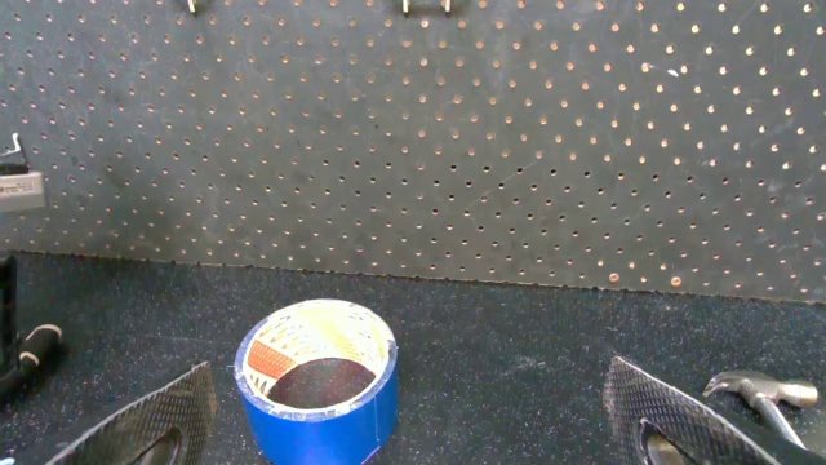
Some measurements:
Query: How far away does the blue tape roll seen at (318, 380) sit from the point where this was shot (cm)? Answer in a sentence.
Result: Its depth is about 28.4cm.
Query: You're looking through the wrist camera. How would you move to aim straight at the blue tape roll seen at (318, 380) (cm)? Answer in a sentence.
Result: Move 6.5cm to the left and 14.6cm down to align with the blue tape roll seen at (318, 380).
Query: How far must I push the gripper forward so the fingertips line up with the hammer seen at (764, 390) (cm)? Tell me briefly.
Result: 11.8cm ahead.
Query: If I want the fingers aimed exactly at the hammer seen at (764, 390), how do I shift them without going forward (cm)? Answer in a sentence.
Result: Shift 22.1cm to the right and 13.7cm down.
